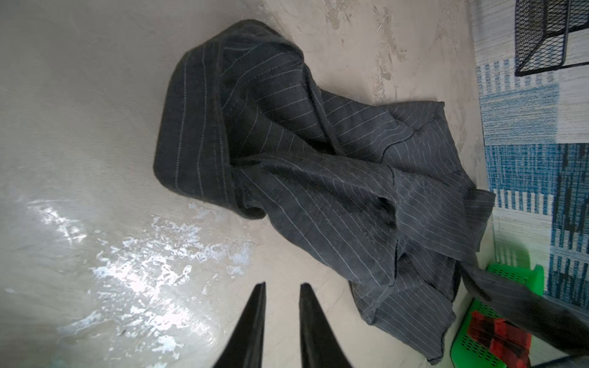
**Camera-to-point at (484, 91) range? (in inches)**
18.0 inches.

**Work out how far the point at (307, 263) is from the camera's viewpoint. (in inches)**
9.6 inches.

**For my depth test, please say which of the point at (402, 13) and the point at (229, 248) is the farther object.**
The point at (402, 13).

**Which of the point at (483, 214) and the point at (137, 23) is at the front, depth-wise?**
The point at (137, 23).

**What distance separates the point at (463, 182) from the camera? (in inches)**
16.6 inches.

**Could you tell me how far apart the point at (483, 214) and the point at (137, 23) really are? (in inches)**
24.4 inches.

